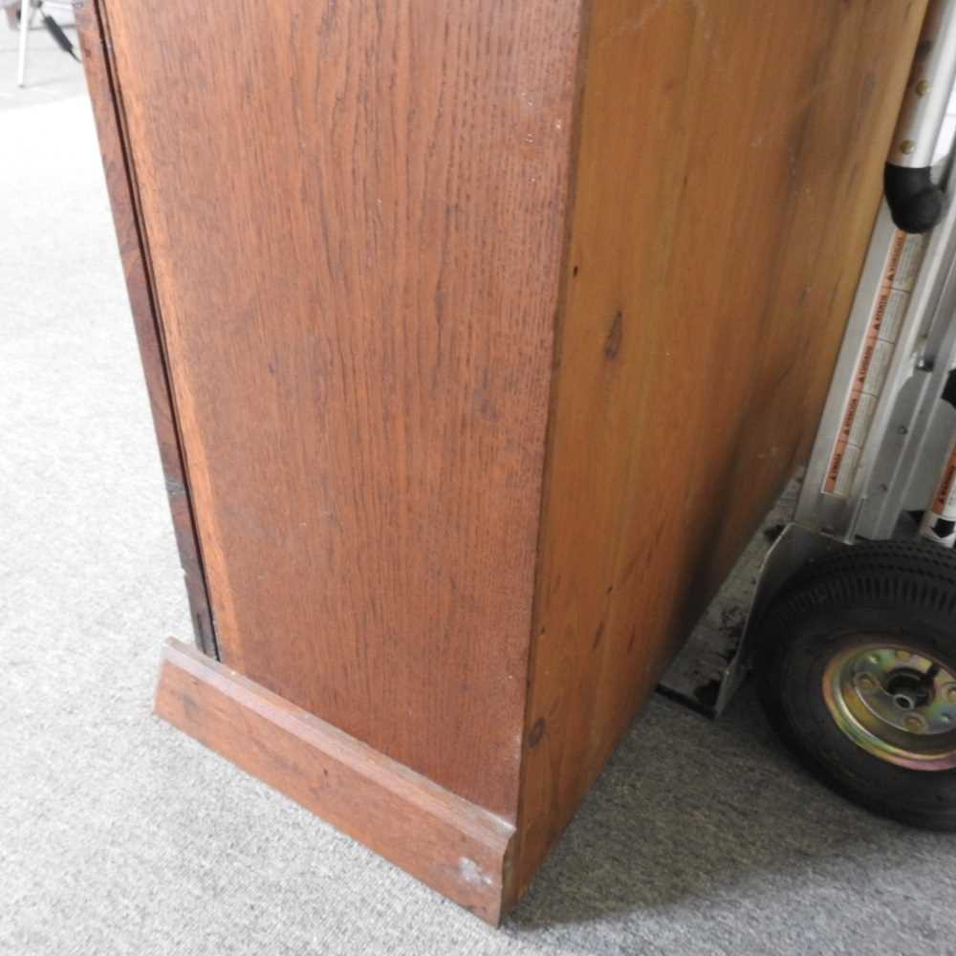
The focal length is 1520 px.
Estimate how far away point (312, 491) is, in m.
1.08
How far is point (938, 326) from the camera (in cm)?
124.9
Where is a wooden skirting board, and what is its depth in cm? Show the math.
Pixel: (340, 781)
Edges: (162, 669), (510, 887)
Apparent size = sqrt((510 - 162)^2 + (887 - 669)^2) = 411 px
Real size: about 32.3 cm
Distance from the camera = focal length * real size / apparent size = 1520 * 32.3 / 411 = 119.5 cm
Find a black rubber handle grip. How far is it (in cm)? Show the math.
Pixel: (912, 198)
Edges: (891, 162), (929, 229)
Apparent size = sqrt((929 - 891)^2 + (229 - 162)^2) = 77 px
Real size: about 5.7 cm
Distance from the camera = focal length * real size / apparent size = 1520 * 5.7 / 77 = 112.5 cm
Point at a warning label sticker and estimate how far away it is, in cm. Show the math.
Pixel: (875, 360)
Edges: (835, 494), (911, 236)
Apparent size = sqrt((911 - 835)^2 + (494 - 236)^2) = 269 px
Real size: about 21.6 cm
Distance from the camera = focal length * real size / apparent size = 1520 * 21.6 / 269 = 122.1 cm
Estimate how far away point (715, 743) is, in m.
1.32
